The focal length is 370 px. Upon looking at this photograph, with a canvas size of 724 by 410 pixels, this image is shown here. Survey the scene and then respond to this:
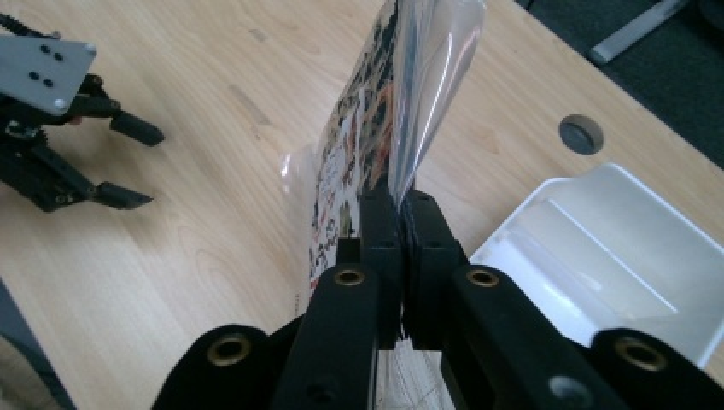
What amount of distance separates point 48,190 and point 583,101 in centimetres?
49.3

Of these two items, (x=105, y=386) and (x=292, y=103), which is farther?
(x=292, y=103)

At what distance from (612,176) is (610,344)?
271mm

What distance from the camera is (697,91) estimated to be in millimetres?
1093

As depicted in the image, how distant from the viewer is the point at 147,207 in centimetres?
33.9

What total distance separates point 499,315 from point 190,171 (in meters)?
0.349

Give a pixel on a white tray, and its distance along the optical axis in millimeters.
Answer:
(598, 257), 302 millimeters

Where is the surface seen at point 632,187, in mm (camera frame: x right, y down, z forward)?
(204, -14, 276)

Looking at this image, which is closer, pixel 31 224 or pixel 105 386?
pixel 105 386

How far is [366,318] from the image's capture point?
2.48 inches

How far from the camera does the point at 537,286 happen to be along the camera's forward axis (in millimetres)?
331

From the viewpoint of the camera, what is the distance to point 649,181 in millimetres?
374

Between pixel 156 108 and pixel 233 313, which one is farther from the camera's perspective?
pixel 156 108

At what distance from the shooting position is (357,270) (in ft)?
0.249

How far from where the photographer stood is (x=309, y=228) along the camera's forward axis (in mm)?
339

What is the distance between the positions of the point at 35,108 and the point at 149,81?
15.8 cm

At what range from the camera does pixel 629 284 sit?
29.7 cm

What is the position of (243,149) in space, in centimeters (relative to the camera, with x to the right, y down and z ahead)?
(-11.5, -5.6, 36.4)
